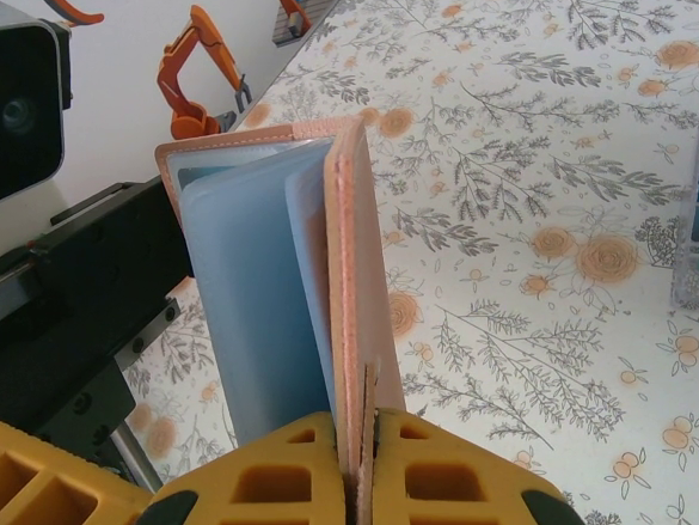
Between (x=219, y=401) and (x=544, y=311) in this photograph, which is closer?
(x=544, y=311)

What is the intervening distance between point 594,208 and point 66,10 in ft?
1.933

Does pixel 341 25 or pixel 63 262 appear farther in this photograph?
pixel 341 25

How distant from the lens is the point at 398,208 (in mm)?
458

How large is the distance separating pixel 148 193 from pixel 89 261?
0.103 ft

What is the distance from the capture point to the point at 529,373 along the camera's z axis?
0.339 metres

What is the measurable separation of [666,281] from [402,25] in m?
0.427

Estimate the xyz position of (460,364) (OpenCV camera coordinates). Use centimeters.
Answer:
(8.7, 7.9, 36.5)

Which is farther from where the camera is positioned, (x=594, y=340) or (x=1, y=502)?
(x=594, y=340)

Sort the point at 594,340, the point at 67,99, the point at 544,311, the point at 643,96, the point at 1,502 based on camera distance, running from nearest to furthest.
1. the point at 1,502
2. the point at 67,99
3. the point at 594,340
4. the point at 544,311
5. the point at 643,96

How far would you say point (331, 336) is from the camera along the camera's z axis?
0.075 meters

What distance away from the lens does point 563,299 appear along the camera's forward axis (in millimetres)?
351

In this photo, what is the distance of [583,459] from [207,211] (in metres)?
0.313

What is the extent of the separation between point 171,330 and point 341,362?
0.500m

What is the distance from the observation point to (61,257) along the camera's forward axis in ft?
0.453

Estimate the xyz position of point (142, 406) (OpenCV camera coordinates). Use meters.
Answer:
(-0.219, 0.152, 0.498)

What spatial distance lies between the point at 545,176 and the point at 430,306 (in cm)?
14.9

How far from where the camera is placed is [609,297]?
0.337 meters

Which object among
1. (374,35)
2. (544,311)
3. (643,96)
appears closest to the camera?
(544,311)

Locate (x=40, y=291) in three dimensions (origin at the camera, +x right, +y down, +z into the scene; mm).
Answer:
(-92, 9, 139)

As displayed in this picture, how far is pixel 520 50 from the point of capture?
0.475 meters

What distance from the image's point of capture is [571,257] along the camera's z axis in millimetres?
361

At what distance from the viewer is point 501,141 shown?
0.437 metres
